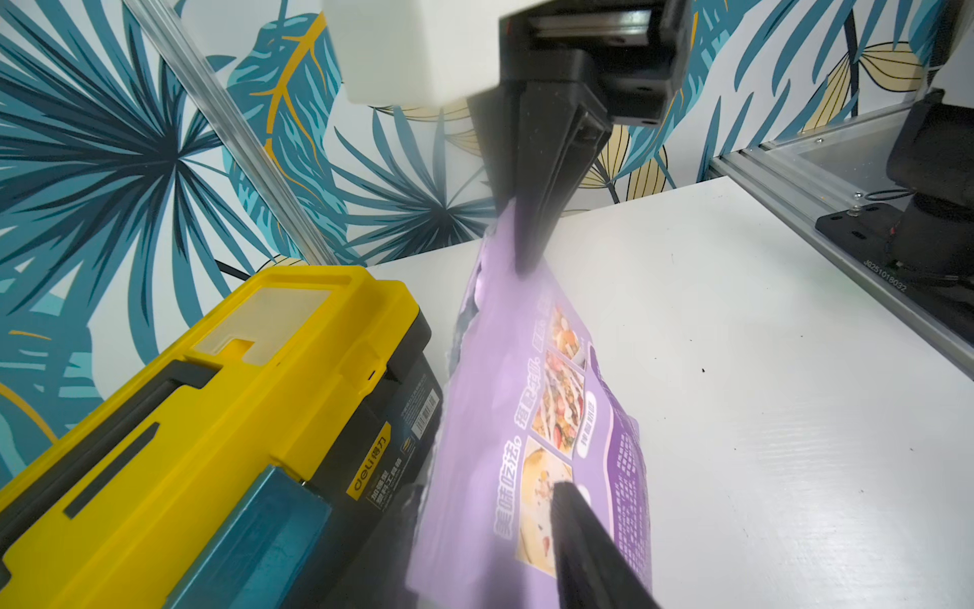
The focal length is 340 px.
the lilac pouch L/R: Right.
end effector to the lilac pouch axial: 1.2 inches.
